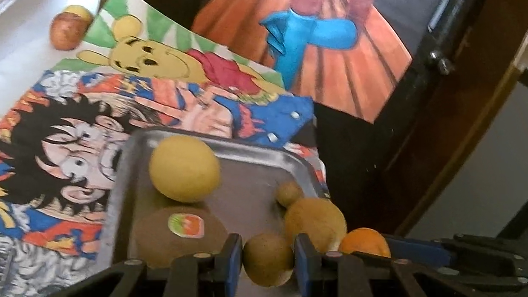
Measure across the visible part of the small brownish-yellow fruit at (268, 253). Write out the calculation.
Physical size ≈ 2.4 cm
Edges: (268, 232), (268, 286)
Size in the image = 286 − 232 = 54 px
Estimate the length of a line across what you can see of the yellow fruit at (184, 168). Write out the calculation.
Physical size ≈ 5.9 cm
Edges: (149, 168), (220, 168)
Size in the image = 220 − 149 = 71 px
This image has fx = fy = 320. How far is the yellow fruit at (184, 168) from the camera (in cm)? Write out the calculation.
Distance from the camera = focal length × physical size ÷ size in the image = 320 × 5.9 ÷ 71 = 26.6 cm
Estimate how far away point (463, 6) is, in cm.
72.3
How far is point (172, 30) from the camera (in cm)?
54.2
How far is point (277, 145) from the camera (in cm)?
38.5
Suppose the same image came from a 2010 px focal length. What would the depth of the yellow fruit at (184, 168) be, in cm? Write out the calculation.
Distance from the camera = focal length × physical size ÷ size in the image = 2010 × 5.9 ÷ 71 = 167.0 cm
